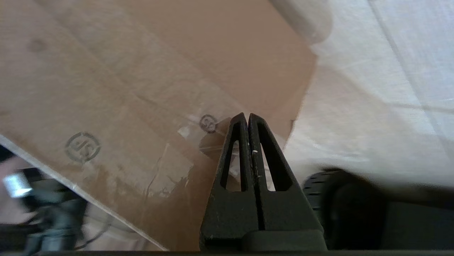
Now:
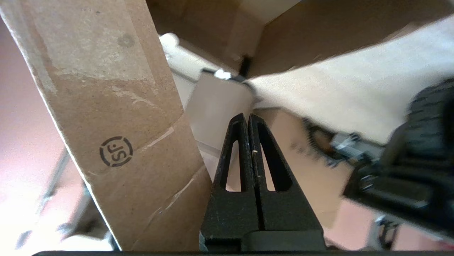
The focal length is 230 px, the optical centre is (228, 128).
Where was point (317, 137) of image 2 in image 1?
hidden
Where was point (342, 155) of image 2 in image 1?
hidden
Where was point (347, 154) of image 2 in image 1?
hidden
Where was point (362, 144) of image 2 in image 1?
hidden
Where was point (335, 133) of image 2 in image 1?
hidden
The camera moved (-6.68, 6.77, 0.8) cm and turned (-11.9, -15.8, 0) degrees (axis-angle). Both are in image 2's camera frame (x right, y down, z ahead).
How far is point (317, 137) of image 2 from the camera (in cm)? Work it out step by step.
Same point in image 1: hidden, so can't triangulate
Depth by eye ≈ 101.2 cm
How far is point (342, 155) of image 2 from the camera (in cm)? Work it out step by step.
Same point in image 1: hidden, so can't triangulate
Depth by eye ≈ 98.0 cm
